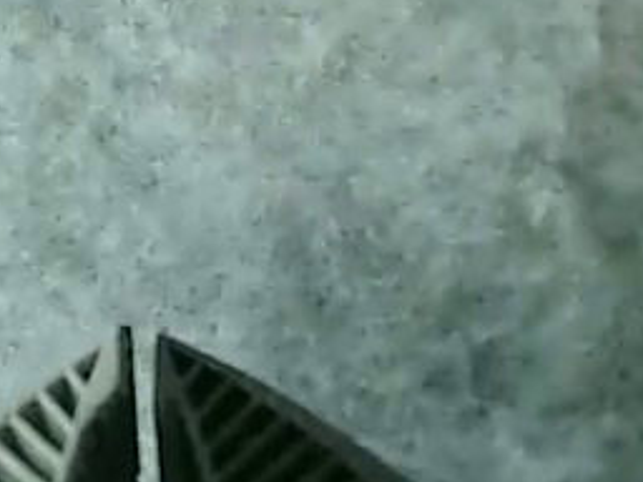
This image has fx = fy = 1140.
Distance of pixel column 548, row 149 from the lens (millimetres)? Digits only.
161

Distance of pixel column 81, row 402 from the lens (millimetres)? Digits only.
116

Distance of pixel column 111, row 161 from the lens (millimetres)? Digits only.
167

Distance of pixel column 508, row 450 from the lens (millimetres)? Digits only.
157

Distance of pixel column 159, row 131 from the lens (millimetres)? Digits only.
167

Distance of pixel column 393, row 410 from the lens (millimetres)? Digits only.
159

